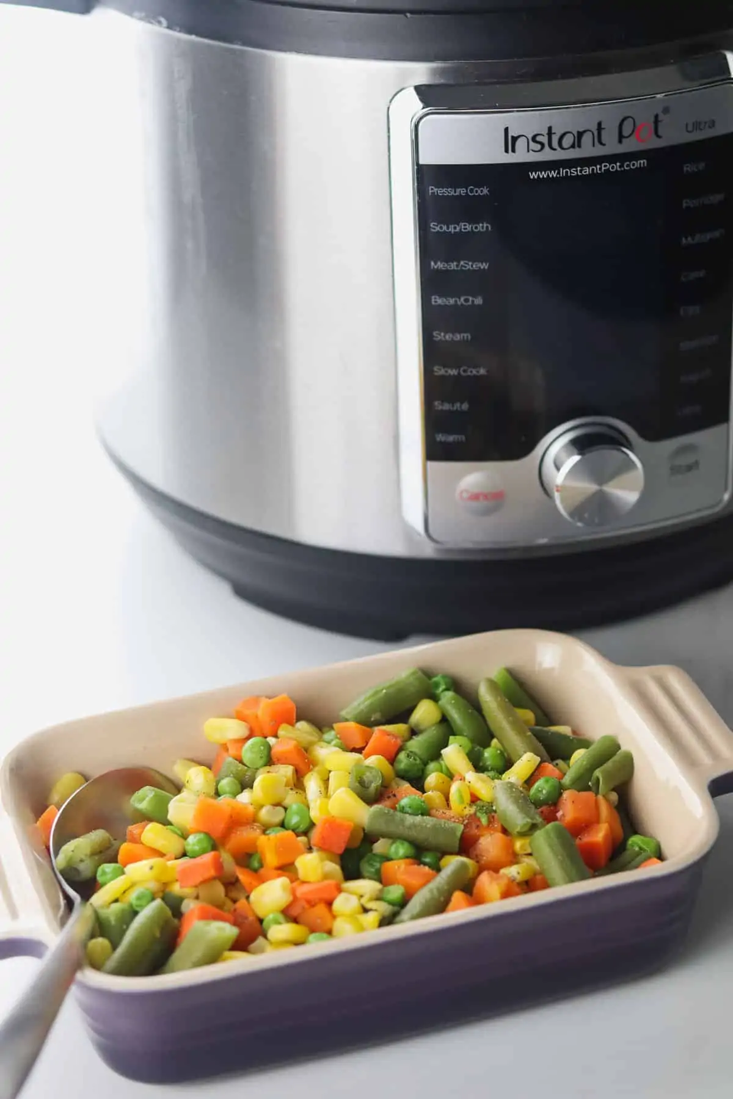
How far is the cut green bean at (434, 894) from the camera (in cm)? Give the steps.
Edge pixels: (465, 857), (399, 923)
Real span ≈ 2.7 cm
Span in the image = √((465 - 399)² + (923 - 857)²) = 93 px
Focal length ≈ 3060 px
Distance from the camera = focal length · real span / span in the image = 3060 · 2.7 / 93 = 88.8 cm
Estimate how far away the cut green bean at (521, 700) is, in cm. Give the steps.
Edge pixels: (499, 669), (542, 726)
Real span ≈ 2.2 cm
Span in the image = √((542 - 499)² + (726 - 669)²) = 71 px
Distance from the camera = focal length · real span / span in the image = 3060 · 2.2 / 71 = 94.8 cm
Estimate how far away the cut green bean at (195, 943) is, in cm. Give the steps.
Edge pixels: (162, 972), (237, 928)
Real span ≈ 2.4 cm
Span in the image = √((237 - 162)² + (972 - 928)²) = 87 px
Distance from the camera = focal length · real span / span in the image = 3060 · 2.4 / 87 = 84.4 cm
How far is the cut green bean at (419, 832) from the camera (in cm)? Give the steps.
Edge pixels: (366, 819), (461, 839)
Real span ≈ 2.9 cm
Span in the image = √((461 - 366)² + (839 - 819)²) = 97 px
Distance from the camera = focal length · real span / span in the image = 3060 · 2.9 / 97 = 91.5 cm
